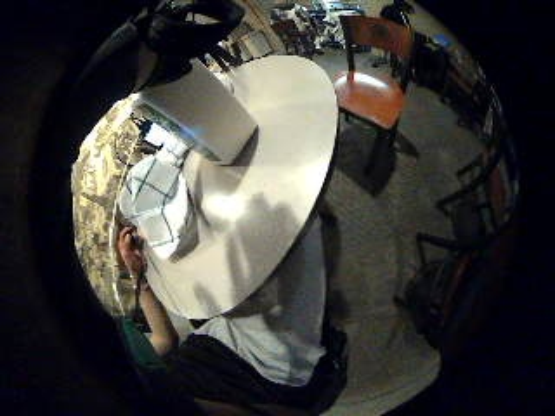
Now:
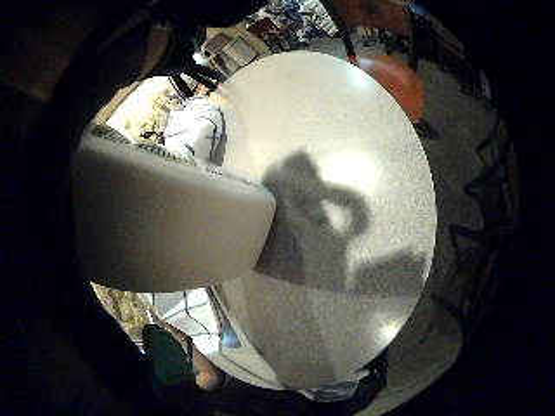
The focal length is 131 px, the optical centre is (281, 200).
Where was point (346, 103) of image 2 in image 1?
[300, 81]
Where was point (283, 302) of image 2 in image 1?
[245, 166]
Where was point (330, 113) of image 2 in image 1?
[292, 85]
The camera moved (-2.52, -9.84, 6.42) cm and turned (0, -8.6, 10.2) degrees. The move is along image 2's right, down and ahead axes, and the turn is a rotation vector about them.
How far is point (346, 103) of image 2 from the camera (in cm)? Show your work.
In image 1: (300, 81)
Lens distortion: too large to triangulate
Depth: about 6.7 cm
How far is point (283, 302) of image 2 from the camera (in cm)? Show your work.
In image 1: (245, 166)
Lens distortion: too large to triangulate
Depth: about 7.3 cm
